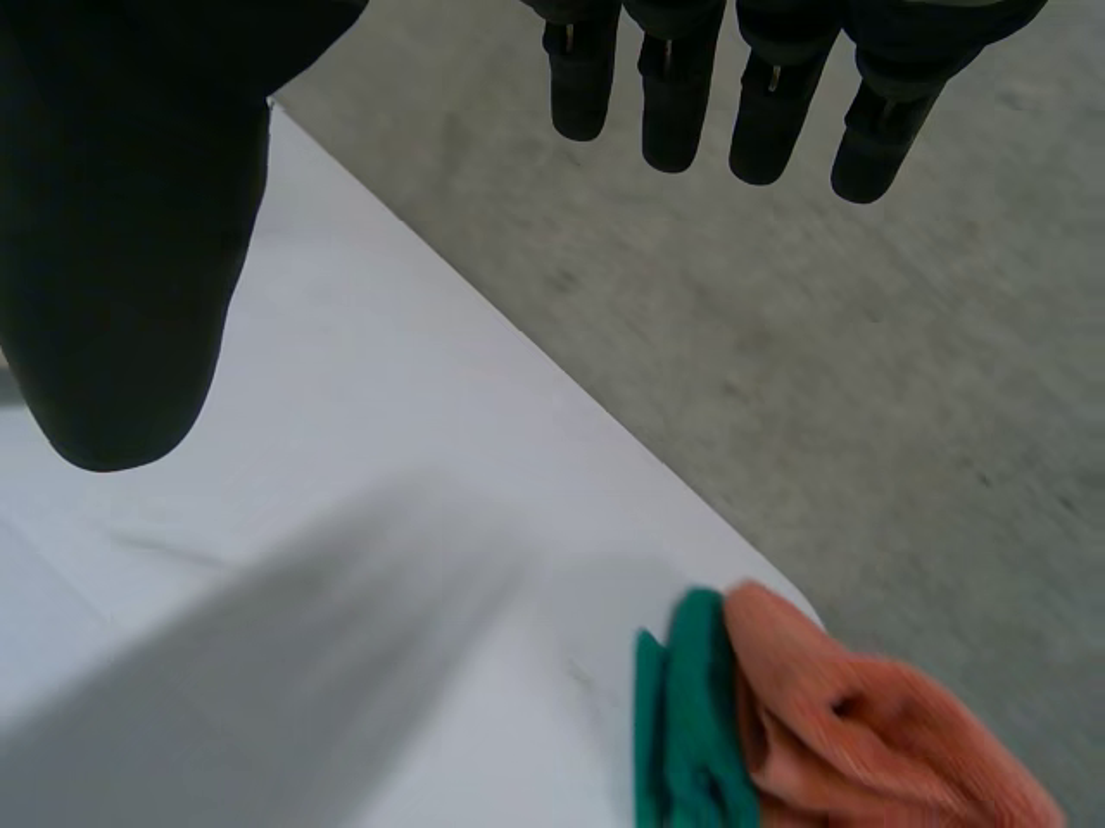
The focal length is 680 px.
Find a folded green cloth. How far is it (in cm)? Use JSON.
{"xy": [682, 740], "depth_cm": 32.3}
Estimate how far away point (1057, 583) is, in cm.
65.4
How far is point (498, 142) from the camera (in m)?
0.694
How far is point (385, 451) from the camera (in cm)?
39.8
